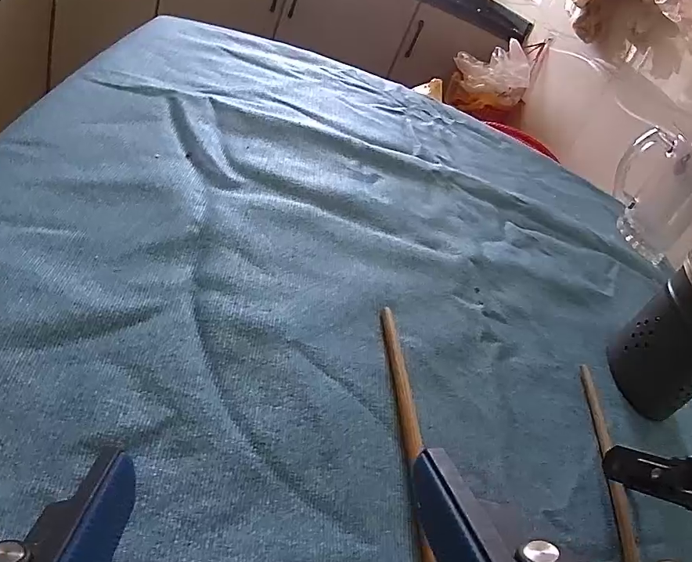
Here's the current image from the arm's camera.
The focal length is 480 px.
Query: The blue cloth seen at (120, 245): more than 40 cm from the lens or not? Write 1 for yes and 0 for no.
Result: 0
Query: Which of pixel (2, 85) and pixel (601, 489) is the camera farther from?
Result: pixel (2, 85)
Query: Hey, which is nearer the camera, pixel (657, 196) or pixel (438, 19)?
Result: pixel (657, 196)
